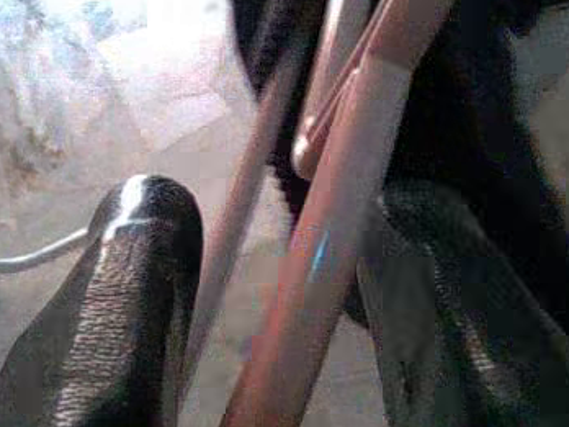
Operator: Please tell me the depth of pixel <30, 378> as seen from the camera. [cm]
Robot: 6.1 centimeters
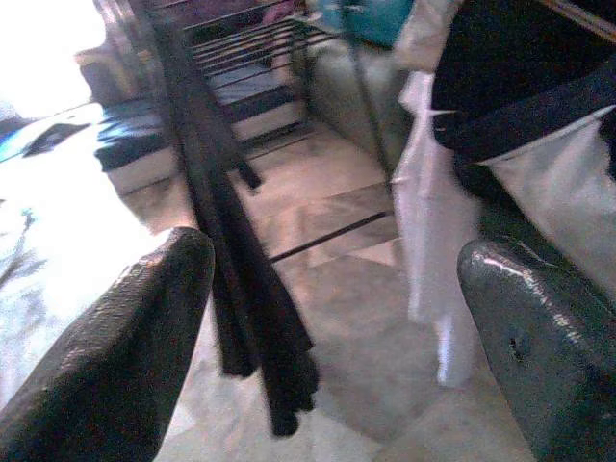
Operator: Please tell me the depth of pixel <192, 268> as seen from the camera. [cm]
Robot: 8.6 centimeters
